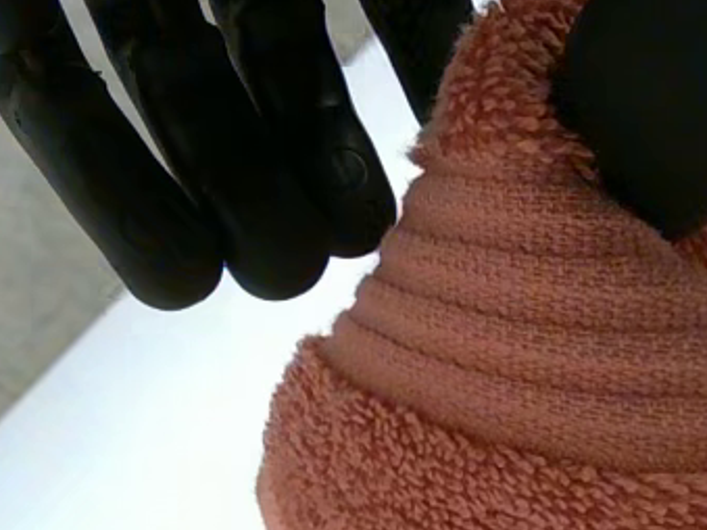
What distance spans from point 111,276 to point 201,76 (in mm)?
553

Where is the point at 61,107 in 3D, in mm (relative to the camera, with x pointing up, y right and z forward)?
(23, -42, 120)

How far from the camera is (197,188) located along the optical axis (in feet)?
0.42

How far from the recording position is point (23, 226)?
61.5 cm

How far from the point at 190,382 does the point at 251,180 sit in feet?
1.23

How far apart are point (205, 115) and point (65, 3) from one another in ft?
1.72

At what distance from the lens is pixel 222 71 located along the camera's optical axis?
0.422 feet

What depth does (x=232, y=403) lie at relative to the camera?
44.1cm

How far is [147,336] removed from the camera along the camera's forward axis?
568 mm

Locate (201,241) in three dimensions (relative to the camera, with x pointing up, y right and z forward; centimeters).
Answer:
(0.4, -2.3, 12.6)

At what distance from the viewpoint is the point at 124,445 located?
48.2 centimetres

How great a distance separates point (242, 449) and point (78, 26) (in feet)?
1.17

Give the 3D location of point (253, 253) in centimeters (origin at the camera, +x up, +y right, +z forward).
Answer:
(0.2, -1.6, 12.8)

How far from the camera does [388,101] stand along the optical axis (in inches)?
23.14

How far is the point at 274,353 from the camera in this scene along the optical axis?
0.45 meters

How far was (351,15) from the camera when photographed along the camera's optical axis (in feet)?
2.27
